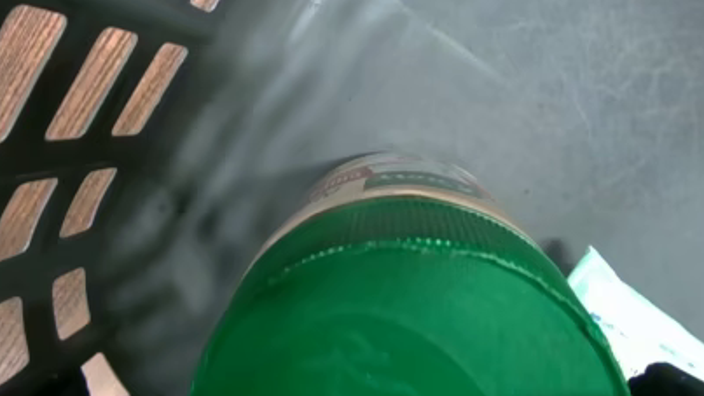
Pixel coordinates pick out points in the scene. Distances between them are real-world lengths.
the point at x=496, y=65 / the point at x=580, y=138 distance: 3.0 cm
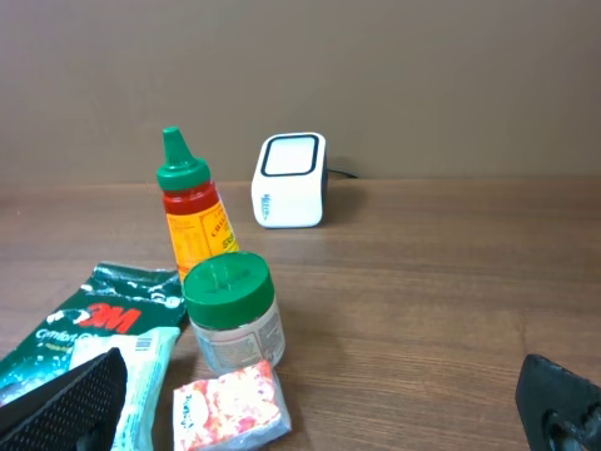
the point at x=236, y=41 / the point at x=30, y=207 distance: 45.9 cm
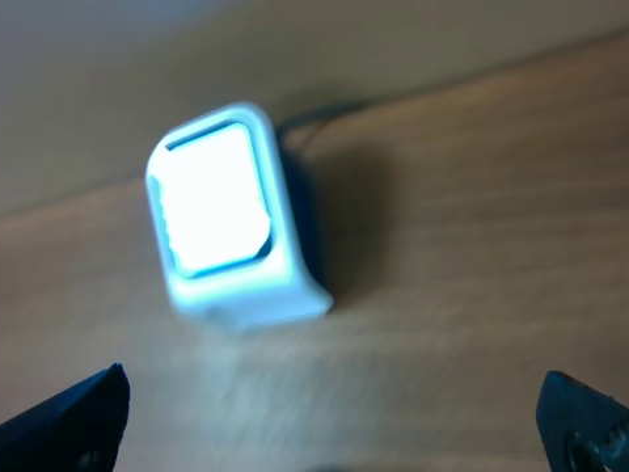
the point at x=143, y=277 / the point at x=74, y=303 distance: 8.3 cm
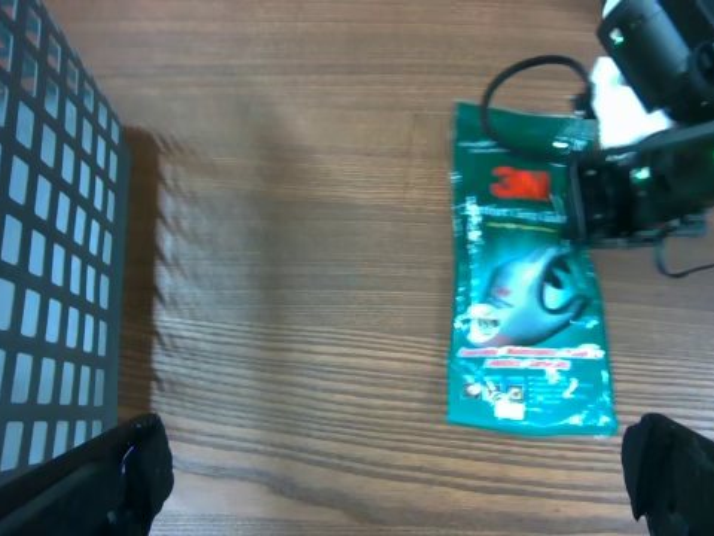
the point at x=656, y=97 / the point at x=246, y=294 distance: 34.3 cm
